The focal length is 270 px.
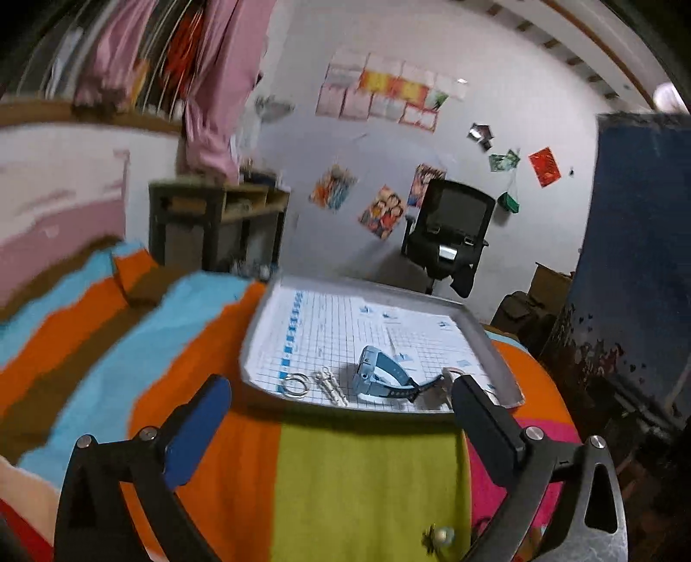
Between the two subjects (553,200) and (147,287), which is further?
(553,200)

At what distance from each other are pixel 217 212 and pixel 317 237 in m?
1.24

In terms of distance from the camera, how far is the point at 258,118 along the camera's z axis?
1.68m

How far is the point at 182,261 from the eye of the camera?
3.845 ft

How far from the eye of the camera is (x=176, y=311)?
443 mm

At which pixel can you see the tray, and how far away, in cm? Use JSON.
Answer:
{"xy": [489, 349], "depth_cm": 37.4}

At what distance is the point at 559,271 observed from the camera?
6.652 ft

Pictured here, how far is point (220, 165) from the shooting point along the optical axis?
39.23 inches

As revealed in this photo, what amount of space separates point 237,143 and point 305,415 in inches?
74.67

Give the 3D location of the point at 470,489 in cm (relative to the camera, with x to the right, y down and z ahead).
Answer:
(14.3, 20.7, 21.4)

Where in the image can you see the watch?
(380, 376)

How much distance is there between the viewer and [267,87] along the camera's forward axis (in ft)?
5.13

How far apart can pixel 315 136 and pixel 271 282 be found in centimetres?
189.0

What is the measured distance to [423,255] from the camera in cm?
160.8

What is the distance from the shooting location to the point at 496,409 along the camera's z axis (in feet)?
0.25

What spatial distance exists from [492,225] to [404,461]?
2276 mm

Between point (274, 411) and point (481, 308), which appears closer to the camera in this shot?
point (274, 411)

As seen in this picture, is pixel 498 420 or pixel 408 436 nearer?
pixel 498 420

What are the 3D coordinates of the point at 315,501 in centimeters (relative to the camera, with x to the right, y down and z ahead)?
(-2.2, 17.5, 18.4)
